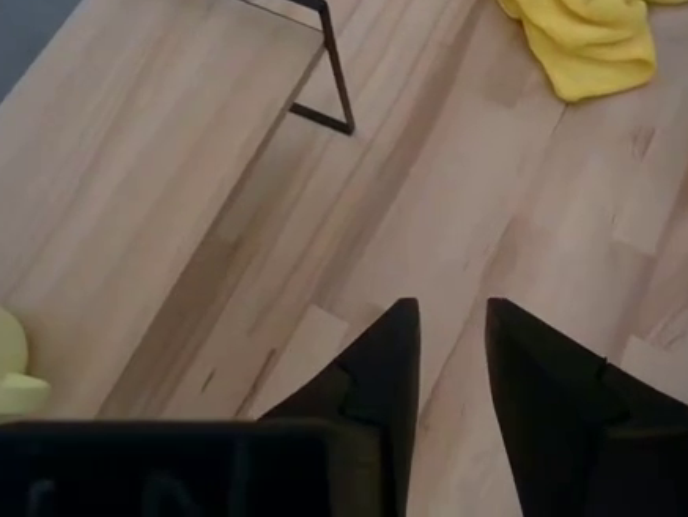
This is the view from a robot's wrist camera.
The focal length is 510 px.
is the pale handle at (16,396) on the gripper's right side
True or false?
False
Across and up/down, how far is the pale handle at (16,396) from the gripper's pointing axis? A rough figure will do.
Left: 9 inches, down: 5 inches
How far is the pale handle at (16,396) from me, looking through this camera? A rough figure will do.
11 inches
